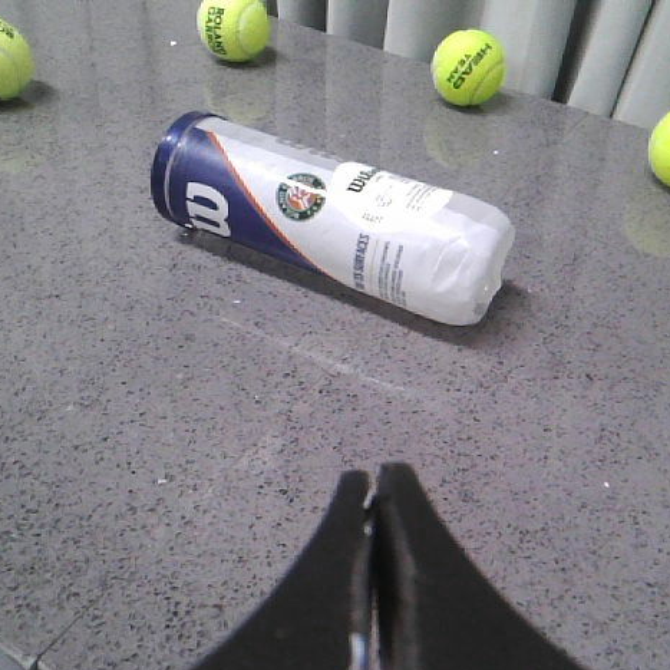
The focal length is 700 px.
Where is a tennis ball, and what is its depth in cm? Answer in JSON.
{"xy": [231, 25], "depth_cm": 67.0}
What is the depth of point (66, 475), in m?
0.324
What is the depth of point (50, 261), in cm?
43.9
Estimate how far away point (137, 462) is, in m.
0.332
